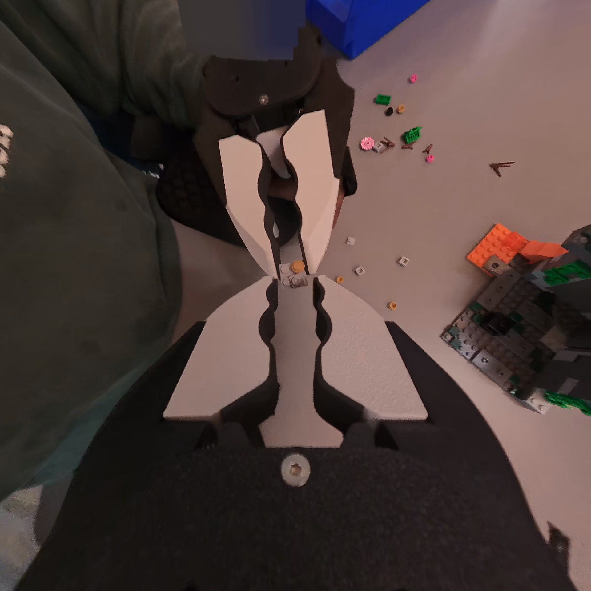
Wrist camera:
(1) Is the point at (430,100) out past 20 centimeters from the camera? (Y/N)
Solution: Y
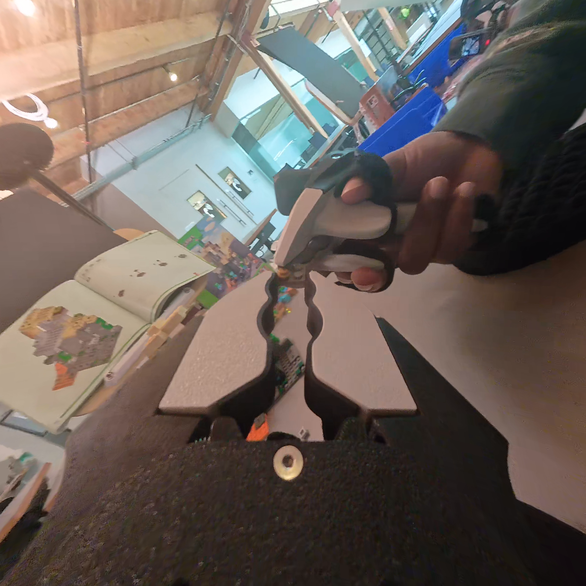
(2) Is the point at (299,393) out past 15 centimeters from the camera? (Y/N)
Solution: Y
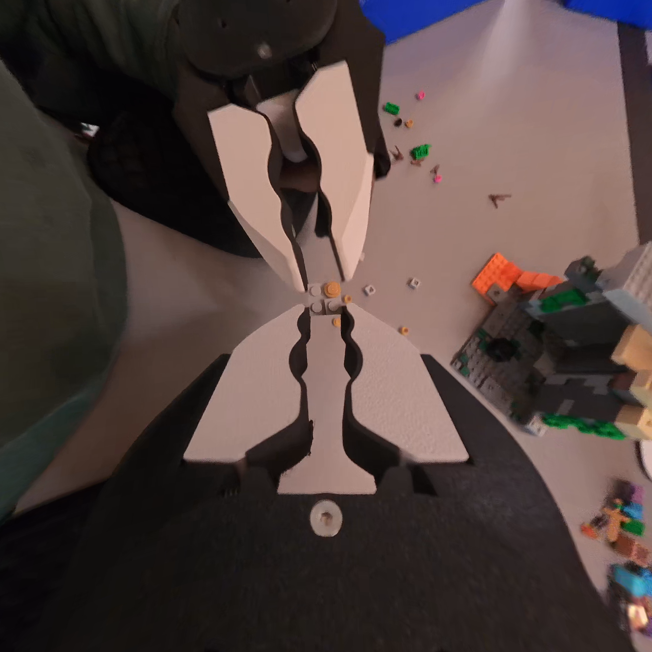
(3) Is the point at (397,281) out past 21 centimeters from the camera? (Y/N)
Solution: Y
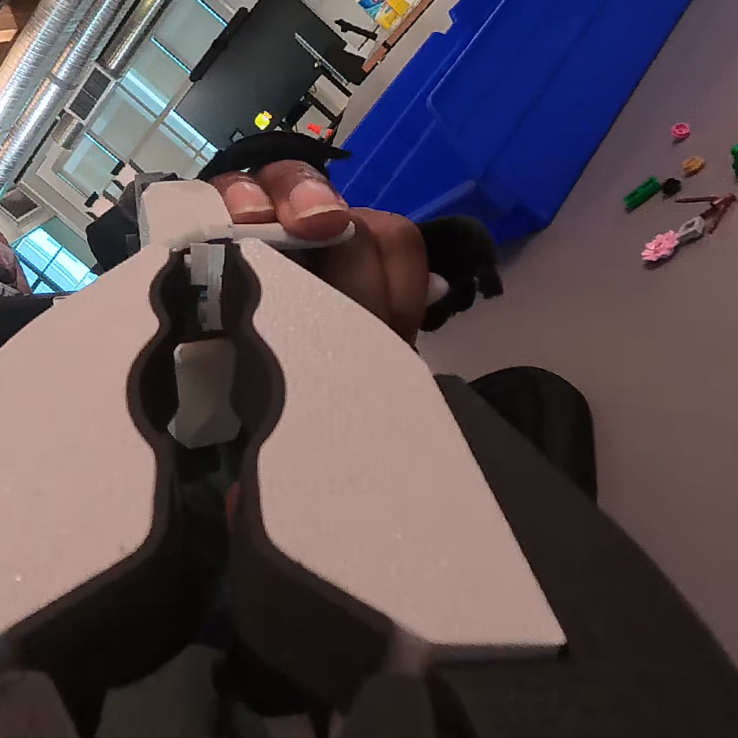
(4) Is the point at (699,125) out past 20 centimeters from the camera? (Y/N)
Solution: Y
